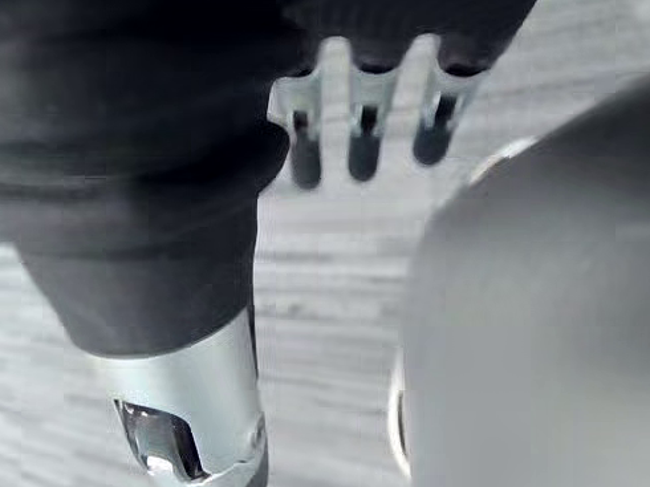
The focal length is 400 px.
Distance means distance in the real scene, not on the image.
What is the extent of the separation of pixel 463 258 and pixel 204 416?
0.275ft

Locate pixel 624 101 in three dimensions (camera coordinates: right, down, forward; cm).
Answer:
(9.1, -4.3, 11.5)

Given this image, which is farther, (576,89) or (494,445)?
(576,89)

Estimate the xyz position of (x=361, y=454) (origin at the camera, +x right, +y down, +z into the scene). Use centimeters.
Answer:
(5.6, 31.8, 60.7)

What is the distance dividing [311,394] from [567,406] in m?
0.604

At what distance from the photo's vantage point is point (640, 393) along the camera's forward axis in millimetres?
80

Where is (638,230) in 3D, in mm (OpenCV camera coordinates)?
(70, -3, 85)

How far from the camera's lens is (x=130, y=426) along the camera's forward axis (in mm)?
68

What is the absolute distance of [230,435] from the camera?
0.075 metres

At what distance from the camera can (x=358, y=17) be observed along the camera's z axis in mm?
74

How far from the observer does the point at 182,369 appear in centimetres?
6.7

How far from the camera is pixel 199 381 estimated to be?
6.9 cm

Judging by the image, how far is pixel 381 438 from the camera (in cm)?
59.5

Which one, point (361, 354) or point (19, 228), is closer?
point (19, 228)

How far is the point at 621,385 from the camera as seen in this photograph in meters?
0.082

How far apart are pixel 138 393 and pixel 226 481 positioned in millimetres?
26

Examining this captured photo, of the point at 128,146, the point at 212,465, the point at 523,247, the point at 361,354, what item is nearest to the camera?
the point at 128,146

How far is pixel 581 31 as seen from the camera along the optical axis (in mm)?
505

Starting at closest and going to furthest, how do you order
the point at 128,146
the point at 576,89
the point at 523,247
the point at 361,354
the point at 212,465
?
the point at 128,146, the point at 212,465, the point at 523,247, the point at 576,89, the point at 361,354

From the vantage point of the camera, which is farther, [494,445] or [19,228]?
[494,445]

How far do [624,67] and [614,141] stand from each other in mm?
528

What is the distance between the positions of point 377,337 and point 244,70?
1.935 feet
